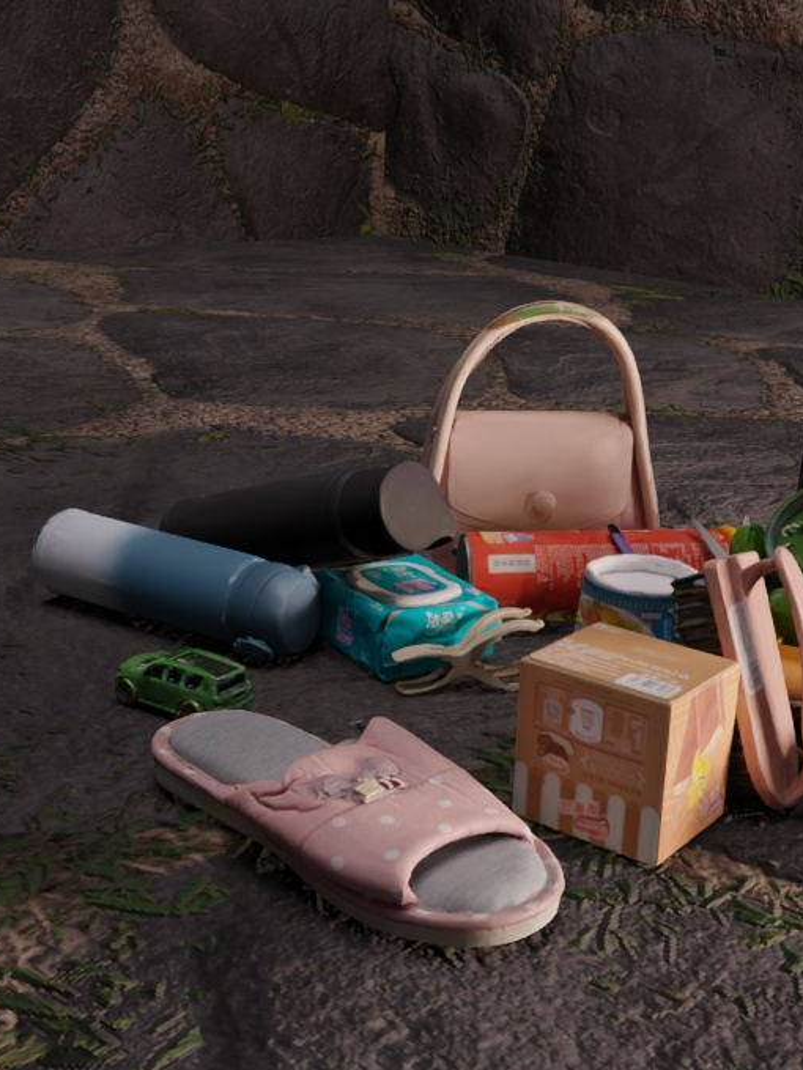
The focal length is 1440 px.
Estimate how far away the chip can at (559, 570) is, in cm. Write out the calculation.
Opposite edges: (457, 572), (702, 566)
Actual size parallel to the image plane ≈ 18.4 cm
Apparent size = √((702 - 457)² + (572 - 566)²) = 245 px
Distance from the camera = focal length × actual size / apparent size = 1440 × 18.4 / 245 = 108.1 cm
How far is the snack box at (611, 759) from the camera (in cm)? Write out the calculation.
Opposite edges: (626, 630), (626, 857)
Actual size parallel to the image plane ≈ 12.3 cm
Apparent size = 857 - 630 = 227 px
Distance from the camera = focal length × actual size / apparent size = 1440 × 12.3 / 227 = 78.0 cm
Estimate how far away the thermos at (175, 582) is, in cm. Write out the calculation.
Opposite edges: (31, 550), (318, 624)
Actual size parallel to the image plane ≈ 20.7 cm
Apparent size = √((318 - 31)² + (624 - 550)²) = 296 px
Distance from the camera = focal length × actual size / apparent size = 1440 × 20.7 / 296 = 100.7 cm
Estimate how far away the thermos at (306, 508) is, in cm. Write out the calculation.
Opposite edges: (162, 530), (439, 485)
Actual size parallel to the image plane ≈ 19.9 cm
Apparent size = √((439 - 162)² + (530 - 485)²) = 281 px
Distance from the camera = focal length × actual size / apparent size = 1440 × 19.9 / 281 = 102.0 cm
